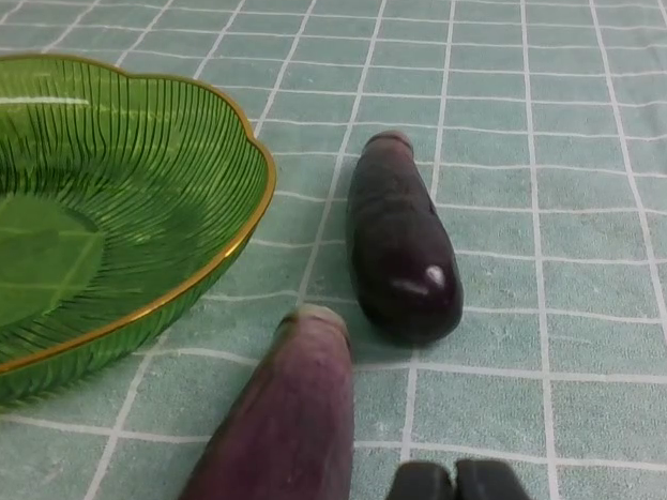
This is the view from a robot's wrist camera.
Would you say the spot at pixel (577, 489) is behind the spot at pixel (63, 210), depth-wise, from the camera's view?
a) Yes b) No
b
Which of the spot at pixel (597, 428) and the spot at pixel (192, 127) is at the greater distance from the camera?
a) the spot at pixel (597, 428) b) the spot at pixel (192, 127)
b
Of the spot at pixel (345, 1) and the spot at pixel (299, 163), which has the smaller depth?
a) the spot at pixel (345, 1) b) the spot at pixel (299, 163)
b
Camera-to-spot at pixel (630, 498) range?
a) 2.461 m b) 0.295 m c) 1.213 m d) 0.598 m
b
How far apart, point to point, are the spot at pixel (577, 489) and the spot at pixel (597, 428)?
a) 0.014 m b) 0.007 m c) 0.061 m d) 0.029 m
d
